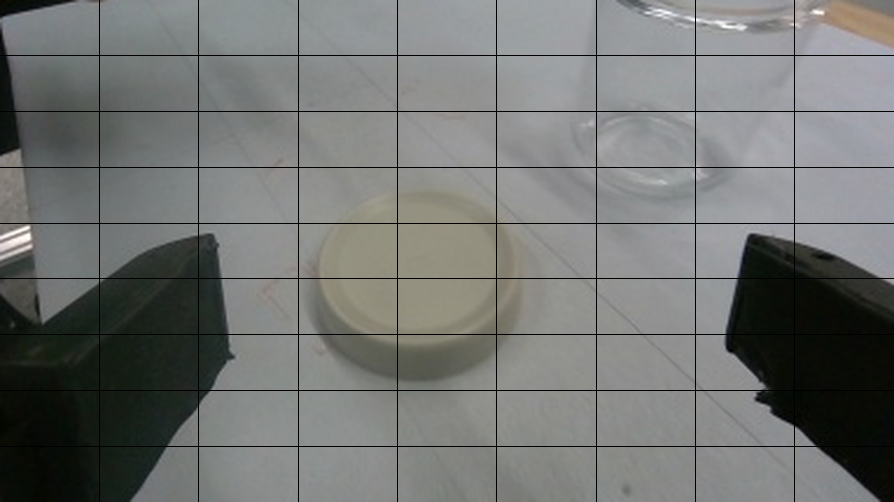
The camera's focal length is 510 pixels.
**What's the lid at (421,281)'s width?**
7.9 cm

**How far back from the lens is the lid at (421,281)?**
20.2 cm

